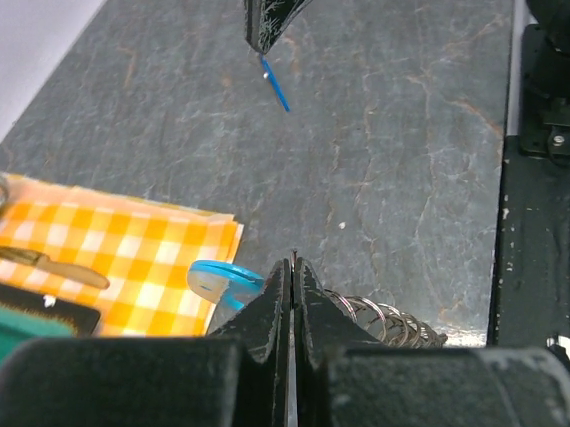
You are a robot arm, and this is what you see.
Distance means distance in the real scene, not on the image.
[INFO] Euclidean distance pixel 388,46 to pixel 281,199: 27 centimetres
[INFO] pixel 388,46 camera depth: 53 centimetres
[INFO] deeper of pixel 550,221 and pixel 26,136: Pixel 26,136
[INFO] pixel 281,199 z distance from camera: 45 centimetres
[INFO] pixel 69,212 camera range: 50 centimetres
